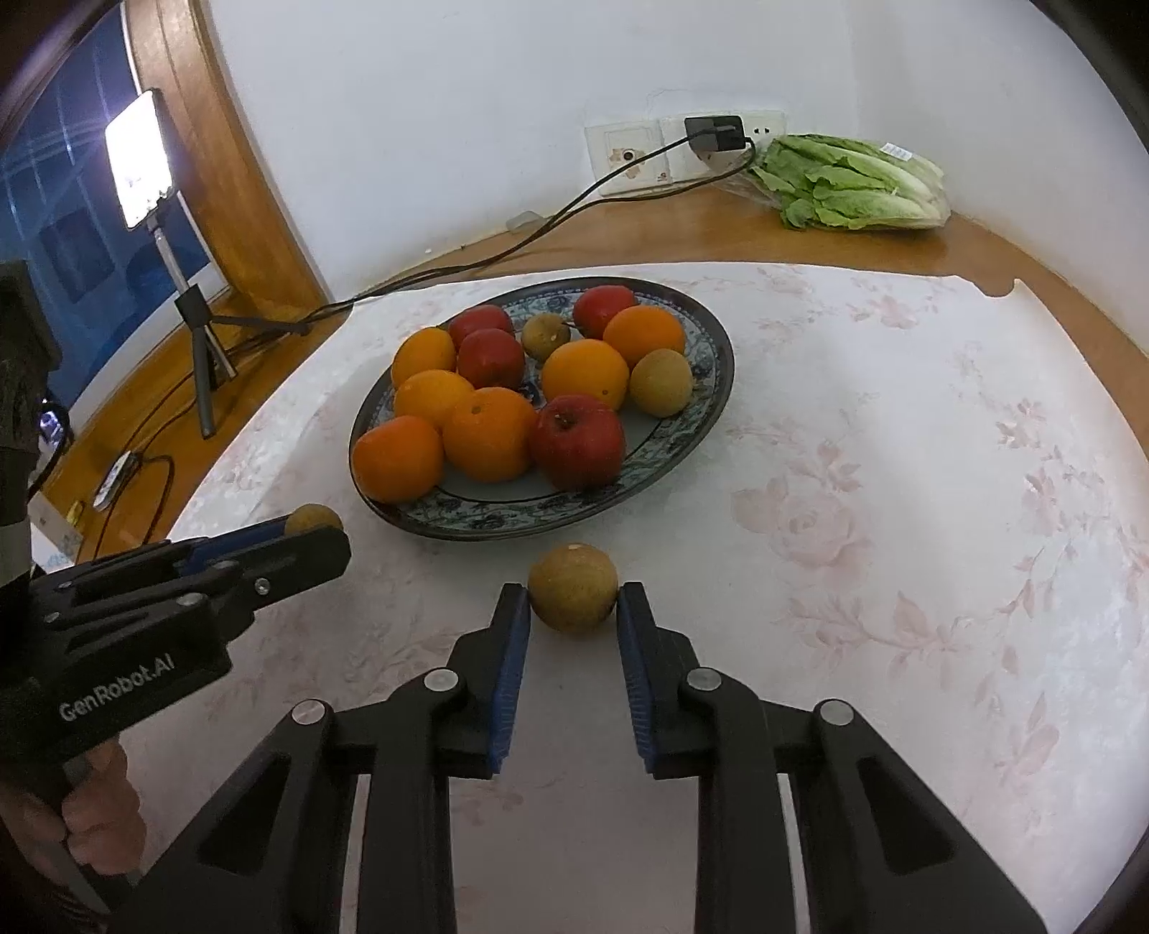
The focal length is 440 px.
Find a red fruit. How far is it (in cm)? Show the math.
Position in the image: (576, 436)
Edge pixels: (530, 442), (625, 442)
Span in the image = 625 - 530 = 95 px
Physical span ~ 3.0 cm
Depth = focal length * physical span / span in the image = 440 * 3.0 / 95 = 13.9 cm
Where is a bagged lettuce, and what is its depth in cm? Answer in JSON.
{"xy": [819, 179], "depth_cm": 27.6}
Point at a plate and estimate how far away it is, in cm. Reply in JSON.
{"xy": [460, 510], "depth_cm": 15.8}
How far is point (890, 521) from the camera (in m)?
0.122
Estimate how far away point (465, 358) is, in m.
0.186
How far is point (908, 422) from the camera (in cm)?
14.3
